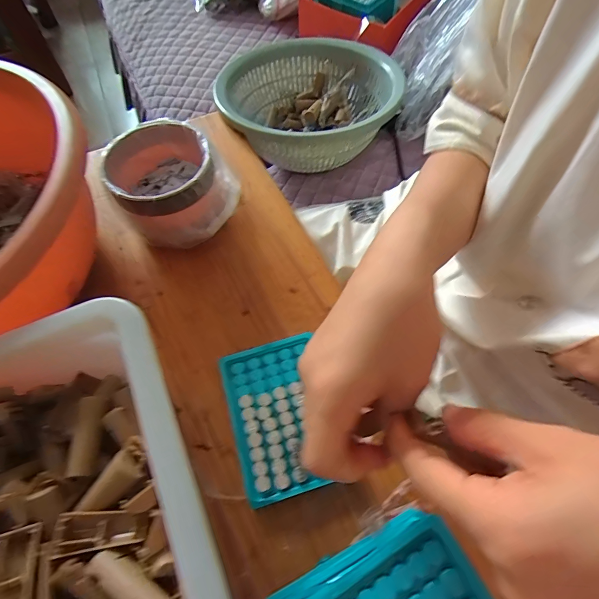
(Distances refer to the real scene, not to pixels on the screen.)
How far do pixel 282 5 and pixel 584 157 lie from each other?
0.763m

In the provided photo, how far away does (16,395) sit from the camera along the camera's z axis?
25.2 cm

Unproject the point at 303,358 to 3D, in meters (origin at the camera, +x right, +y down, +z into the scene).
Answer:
(0.002, 0.032, 0.192)

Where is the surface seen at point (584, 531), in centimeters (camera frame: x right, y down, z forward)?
(9.2, 7.5, 11.5)

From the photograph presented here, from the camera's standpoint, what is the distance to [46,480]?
222mm

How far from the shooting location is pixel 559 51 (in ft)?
0.605

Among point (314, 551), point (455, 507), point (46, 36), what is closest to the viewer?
point (455, 507)

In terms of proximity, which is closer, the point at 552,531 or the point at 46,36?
the point at 552,531

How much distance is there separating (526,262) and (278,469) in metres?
0.245

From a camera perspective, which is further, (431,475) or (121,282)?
(121,282)

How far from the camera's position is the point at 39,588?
0.605 ft

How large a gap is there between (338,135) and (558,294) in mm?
339

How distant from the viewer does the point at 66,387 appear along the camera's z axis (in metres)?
0.267

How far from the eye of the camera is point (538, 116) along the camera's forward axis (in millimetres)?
200

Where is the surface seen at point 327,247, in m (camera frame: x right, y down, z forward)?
(0.034, -0.063, 0.429)

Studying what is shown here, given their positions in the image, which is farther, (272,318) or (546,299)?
(272,318)

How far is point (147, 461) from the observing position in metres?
0.220

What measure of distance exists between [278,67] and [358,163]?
23.4cm

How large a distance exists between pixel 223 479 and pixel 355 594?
0.470ft

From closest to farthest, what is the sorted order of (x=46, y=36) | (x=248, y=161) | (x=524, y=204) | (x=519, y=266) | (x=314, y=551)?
(x=524, y=204) → (x=519, y=266) → (x=314, y=551) → (x=248, y=161) → (x=46, y=36)

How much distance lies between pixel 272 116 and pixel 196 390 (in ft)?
1.668

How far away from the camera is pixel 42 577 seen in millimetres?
188

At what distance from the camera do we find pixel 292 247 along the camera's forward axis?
41.9 centimetres
